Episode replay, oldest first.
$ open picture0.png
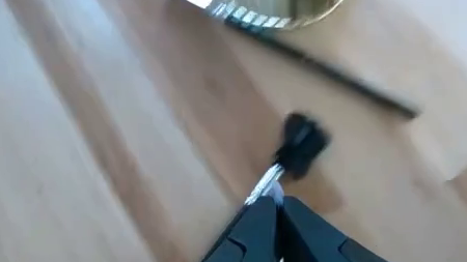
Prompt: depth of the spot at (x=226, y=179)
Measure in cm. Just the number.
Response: 15.7

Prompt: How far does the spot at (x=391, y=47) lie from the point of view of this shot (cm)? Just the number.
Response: 16.6

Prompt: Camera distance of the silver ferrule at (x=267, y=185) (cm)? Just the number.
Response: 15.1

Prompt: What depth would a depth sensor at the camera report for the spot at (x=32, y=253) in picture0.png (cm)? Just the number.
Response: 15.7

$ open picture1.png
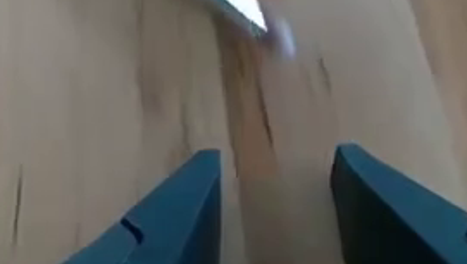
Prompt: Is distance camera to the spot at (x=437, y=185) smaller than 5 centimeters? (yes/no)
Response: no

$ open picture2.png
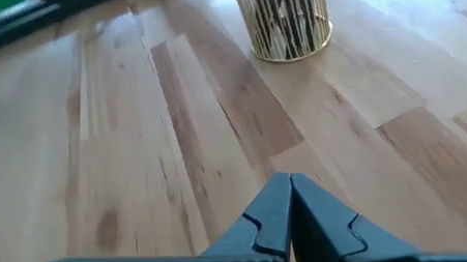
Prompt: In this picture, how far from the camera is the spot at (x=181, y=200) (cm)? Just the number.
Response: 23.6

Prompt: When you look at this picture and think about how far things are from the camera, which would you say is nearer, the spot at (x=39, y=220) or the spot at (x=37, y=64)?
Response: spot at (x=39, y=220)

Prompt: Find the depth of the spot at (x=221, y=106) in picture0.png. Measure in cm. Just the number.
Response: 16.7

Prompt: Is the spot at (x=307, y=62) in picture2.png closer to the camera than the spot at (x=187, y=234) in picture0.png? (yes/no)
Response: no

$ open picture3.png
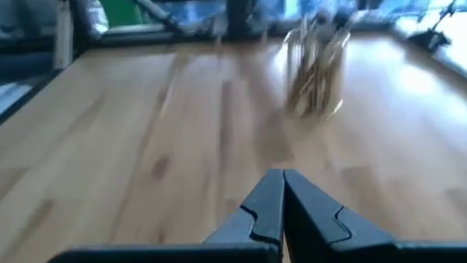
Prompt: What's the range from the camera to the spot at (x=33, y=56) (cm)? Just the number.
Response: 70.4

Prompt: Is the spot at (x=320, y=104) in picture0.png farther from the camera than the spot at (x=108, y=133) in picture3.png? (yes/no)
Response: no

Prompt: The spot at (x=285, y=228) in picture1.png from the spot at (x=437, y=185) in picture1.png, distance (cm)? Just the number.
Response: 3.1

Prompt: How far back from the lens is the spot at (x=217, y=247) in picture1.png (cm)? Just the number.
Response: 9.5

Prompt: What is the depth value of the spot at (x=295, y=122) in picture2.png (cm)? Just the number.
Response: 25.0

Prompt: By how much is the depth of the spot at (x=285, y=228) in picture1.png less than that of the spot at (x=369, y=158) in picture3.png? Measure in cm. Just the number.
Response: 21.5

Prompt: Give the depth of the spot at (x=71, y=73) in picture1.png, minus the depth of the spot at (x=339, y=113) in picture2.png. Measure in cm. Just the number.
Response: -12.3

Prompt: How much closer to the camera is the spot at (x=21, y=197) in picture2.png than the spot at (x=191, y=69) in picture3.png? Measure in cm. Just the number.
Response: 28.5

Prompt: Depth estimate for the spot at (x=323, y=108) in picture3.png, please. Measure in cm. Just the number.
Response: 39.7

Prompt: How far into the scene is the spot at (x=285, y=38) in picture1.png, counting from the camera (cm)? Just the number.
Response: 12.1

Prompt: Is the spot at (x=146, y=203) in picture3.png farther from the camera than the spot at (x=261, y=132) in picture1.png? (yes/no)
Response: yes

